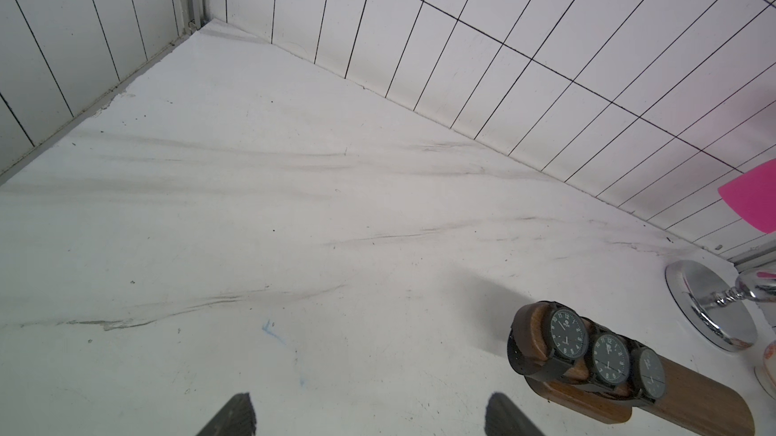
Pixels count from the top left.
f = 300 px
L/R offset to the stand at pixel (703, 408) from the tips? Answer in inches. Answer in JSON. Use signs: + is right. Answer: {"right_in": 12.2}
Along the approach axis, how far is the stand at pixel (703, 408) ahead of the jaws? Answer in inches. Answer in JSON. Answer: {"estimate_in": 4.5}
